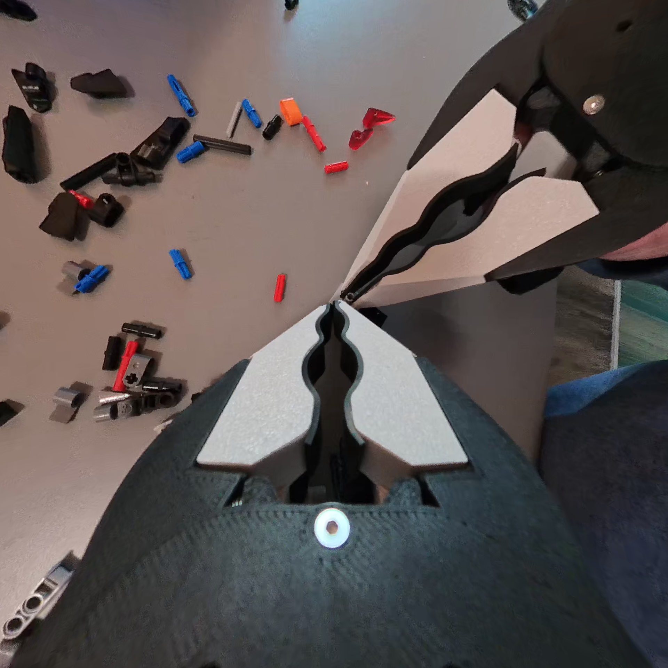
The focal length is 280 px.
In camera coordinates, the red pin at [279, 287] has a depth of 6.1 inches.
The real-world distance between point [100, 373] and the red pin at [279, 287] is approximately 3.7 inches.
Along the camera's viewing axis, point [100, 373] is 5.2 inches out.
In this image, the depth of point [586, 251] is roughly 3.9 inches.
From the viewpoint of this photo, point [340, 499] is 5.7 inches away.
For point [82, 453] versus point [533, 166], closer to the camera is point [82, 453].
